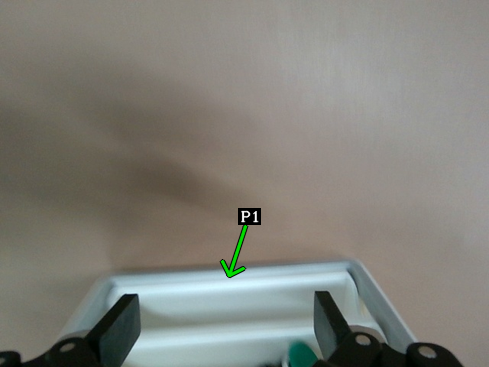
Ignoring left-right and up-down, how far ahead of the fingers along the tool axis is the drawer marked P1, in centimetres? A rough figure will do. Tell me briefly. Something like 15 centimeters.
